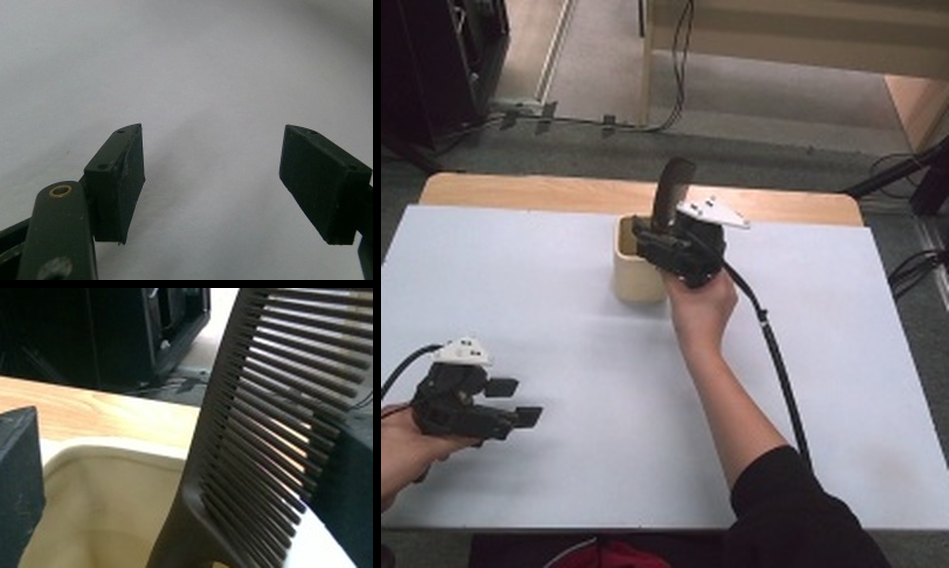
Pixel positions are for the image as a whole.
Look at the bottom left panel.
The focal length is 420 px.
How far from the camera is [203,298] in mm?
1846

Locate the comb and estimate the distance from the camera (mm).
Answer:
[275, 406], 86 mm

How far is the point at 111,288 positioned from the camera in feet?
4.14

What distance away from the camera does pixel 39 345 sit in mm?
1335

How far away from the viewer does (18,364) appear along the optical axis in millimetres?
1317

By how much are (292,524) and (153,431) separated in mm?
293

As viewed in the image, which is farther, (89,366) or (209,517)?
(89,366)

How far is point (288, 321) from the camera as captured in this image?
85 millimetres

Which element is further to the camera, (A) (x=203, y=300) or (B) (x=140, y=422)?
(A) (x=203, y=300)

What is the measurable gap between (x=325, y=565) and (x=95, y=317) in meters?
1.20

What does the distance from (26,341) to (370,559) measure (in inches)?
54.71

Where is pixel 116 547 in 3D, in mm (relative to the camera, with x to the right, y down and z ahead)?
(-28, 48, 165)

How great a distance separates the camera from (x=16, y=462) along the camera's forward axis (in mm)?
86

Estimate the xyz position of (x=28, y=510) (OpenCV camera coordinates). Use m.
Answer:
(-0.036, 0.019, 0.091)

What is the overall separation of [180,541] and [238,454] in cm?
2.5

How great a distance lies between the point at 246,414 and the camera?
0.09 metres

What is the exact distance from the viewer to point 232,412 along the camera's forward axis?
0.09 meters

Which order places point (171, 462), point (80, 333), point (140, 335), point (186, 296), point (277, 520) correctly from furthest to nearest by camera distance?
point (186, 296), point (140, 335), point (80, 333), point (171, 462), point (277, 520)
